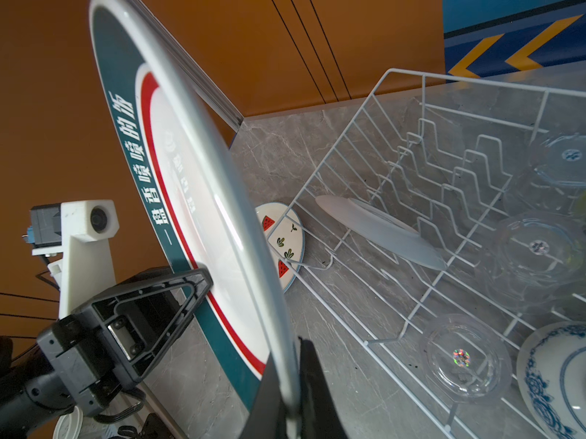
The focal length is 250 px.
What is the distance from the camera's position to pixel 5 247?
0.475m

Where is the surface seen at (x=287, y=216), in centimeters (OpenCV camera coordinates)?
(-1.2, -0.6, 49.6)

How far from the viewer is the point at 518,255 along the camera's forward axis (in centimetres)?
22.5

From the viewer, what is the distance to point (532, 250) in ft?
0.726

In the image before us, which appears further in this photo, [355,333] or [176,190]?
[355,333]

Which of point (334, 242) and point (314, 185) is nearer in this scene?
point (334, 242)

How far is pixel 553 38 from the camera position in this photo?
367mm

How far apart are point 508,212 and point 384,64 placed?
0.349m

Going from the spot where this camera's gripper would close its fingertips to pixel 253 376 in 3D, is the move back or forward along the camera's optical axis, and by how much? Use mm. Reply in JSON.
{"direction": "forward", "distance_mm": 65}

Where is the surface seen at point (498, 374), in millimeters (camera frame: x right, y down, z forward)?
(169, 119, 206)

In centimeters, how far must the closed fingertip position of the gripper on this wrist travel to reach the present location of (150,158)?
15.4

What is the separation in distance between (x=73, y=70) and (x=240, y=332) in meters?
0.667

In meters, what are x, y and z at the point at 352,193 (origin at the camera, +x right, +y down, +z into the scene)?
(0.114, -0.048, 0.476)

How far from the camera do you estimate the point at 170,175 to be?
16.9 centimetres

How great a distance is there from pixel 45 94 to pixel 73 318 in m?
0.551

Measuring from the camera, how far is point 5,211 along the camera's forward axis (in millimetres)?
469

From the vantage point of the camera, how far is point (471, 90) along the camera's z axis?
43.0cm

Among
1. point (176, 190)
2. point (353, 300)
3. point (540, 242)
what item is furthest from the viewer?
point (353, 300)

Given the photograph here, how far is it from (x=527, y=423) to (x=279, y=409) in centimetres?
34.9

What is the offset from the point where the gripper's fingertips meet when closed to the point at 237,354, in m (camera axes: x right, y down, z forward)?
(-0.039, 0.042, 0.082)

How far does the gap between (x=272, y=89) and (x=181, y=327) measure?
2.084ft

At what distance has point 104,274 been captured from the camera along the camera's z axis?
0.222 meters

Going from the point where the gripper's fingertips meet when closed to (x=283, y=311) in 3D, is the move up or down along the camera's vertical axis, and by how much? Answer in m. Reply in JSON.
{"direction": "up", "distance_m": 0.025}

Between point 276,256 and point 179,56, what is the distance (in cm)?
57.4

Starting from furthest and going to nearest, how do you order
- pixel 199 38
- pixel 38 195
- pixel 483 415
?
pixel 199 38, pixel 38 195, pixel 483 415

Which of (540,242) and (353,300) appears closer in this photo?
(540,242)

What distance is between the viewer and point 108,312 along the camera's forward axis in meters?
0.182
